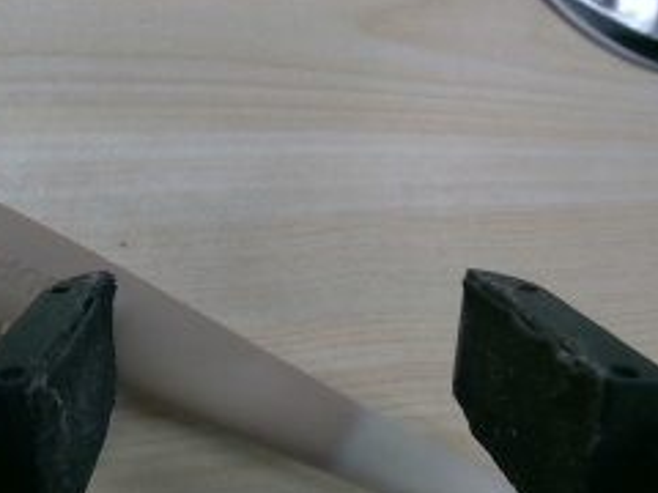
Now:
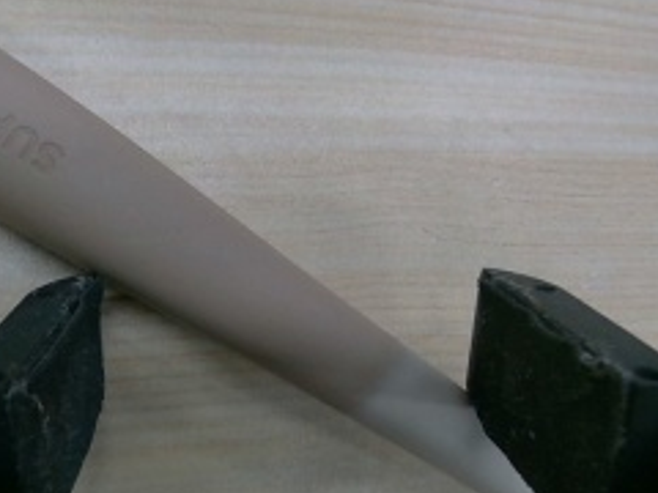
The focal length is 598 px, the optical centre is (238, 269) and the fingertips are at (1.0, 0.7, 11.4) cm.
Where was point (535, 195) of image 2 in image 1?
[475, 242]
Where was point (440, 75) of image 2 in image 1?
[389, 149]
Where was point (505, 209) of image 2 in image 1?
[452, 255]
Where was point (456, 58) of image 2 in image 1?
[401, 135]
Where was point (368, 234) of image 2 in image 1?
[342, 282]
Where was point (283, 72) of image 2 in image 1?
[263, 154]
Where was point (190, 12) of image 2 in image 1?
[185, 109]
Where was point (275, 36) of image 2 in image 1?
[255, 126]
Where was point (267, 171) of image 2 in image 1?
[255, 234]
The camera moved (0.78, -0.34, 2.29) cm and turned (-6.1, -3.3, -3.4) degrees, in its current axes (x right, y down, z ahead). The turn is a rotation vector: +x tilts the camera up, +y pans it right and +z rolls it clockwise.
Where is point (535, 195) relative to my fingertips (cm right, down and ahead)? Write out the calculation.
In image 1: (475, 242)
Lens distortion: small, but there's too little parallax to triangulate reliably
Depth by eye ≈ 13.5 cm
Right of the camera = (x - centre x) · depth / focal length = (535 - 238) · 13.5 / 598 = 6.7 cm
Down from the camera = (y - centre y) · depth / focal length = (195 - 269) · 13.5 / 598 = -1.7 cm
From the fingertips = (right, down, depth) - fingertips = (6.7, -1.7, 13.5) - (1.0, 0.7, 11.4) = (5.7, -2.4, 2.1) cm
If I closed now, would that point be between the fingertips? no
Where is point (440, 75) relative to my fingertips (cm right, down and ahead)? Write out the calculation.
In image 1: (389, 149)
Lens distortion: small, but there's too little parallax to triangulate reliably
Depth by eye ≈ 13.1 cm
Right of the camera = (x - centre x) · depth / focal length = (440 - 238) · 13.1 / 598 = 4.4 cm
Down from the camera = (y - centre y) · depth / focal length = (75 - 269) · 13.1 / 598 = -4.2 cm
From the fingertips = (right, down, depth) - fingertips = (4.4, -4.2, 13.1) - (1.0, 0.7, 11.4) = (3.4, -4.9, 1.7) cm
If I closed now, would that point be between the fingertips? no
